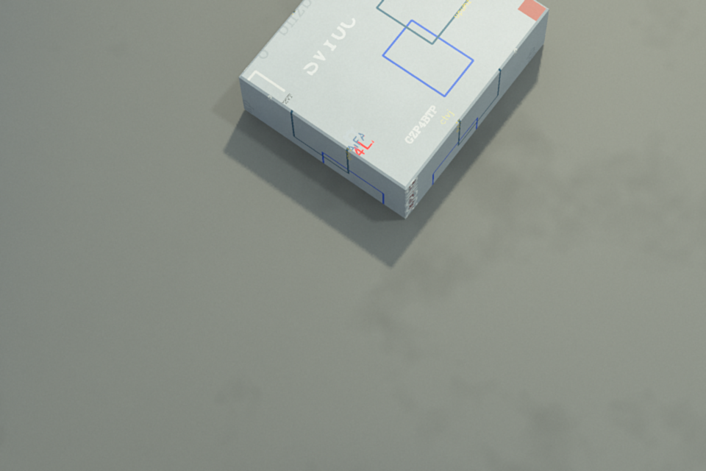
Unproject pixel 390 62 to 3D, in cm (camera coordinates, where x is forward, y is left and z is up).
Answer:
(69.8, -1.3, 6.0)

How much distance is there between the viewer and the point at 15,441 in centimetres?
68.0

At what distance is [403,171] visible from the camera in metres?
0.68

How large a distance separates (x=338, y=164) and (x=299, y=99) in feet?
0.09

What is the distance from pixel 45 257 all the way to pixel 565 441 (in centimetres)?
19.3

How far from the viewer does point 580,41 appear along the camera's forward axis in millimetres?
730

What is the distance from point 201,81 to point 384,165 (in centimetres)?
8.5

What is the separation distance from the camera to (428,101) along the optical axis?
0.69 metres

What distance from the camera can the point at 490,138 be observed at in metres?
0.72

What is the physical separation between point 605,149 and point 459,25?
69 millimetres

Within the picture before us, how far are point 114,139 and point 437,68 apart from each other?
0.12 meters

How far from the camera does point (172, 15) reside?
2.420 feet

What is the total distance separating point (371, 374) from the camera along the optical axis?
2.251 ft

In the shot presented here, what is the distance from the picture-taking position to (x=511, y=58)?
2.295ft

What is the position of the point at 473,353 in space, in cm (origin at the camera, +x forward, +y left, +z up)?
(68.8, -4.1, -4.1)

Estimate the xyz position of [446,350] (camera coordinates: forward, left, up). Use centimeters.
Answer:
(68.9, -3.2, -4.0)

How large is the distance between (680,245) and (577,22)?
94 millimetres

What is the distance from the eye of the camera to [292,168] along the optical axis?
71.4 cm
